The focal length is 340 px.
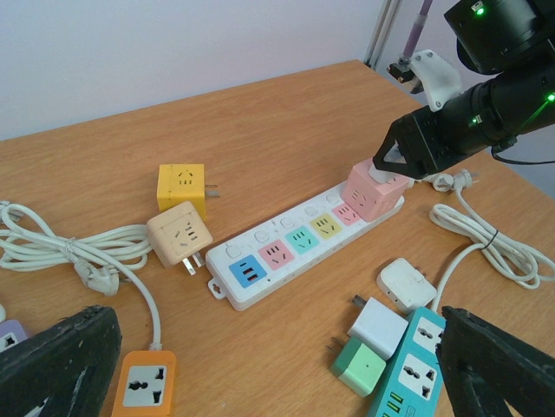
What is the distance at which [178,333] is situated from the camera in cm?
37.0

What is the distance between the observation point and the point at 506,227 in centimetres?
54.0

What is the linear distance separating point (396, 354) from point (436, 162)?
0.674 feet

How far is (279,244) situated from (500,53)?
0.29 metres

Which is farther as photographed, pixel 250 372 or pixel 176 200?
pixel 176 200

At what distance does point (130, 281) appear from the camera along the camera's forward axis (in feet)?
1.29

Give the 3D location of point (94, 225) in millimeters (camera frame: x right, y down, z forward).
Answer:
(-237, 25, 444)

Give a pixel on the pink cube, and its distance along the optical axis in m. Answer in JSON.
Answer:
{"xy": [375, 191], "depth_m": 0.432}

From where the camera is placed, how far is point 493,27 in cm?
24.6

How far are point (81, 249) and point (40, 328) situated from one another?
0.09m

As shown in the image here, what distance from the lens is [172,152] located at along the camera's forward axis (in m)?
0.55

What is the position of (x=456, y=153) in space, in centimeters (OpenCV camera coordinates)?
(18.2, -5.3, 33.7)

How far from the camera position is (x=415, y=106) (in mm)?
743

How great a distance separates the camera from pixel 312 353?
1.231 feet

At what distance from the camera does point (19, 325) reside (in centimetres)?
32.7

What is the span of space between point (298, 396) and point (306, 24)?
2.194ft

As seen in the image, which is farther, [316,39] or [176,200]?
[316,39]

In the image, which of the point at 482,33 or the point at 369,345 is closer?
the point at 482,33
